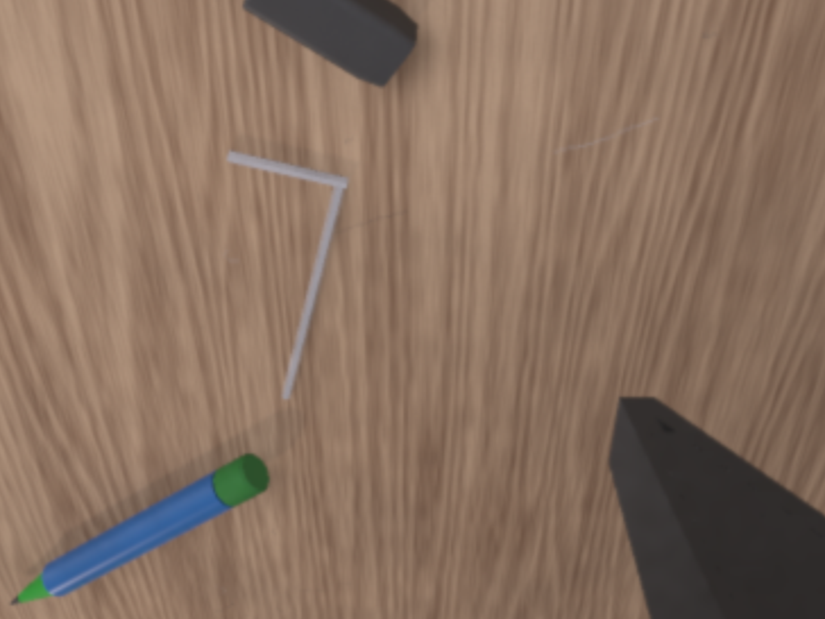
Query: How much must you move, and which ways, to put your fingers on the marker? (in m)
Result: 0.047 to the left, 0.177 down and 0.152 forward
Query: Say how far the tool tip is from the hex key. (in m) Just the number.
Result: 0.150
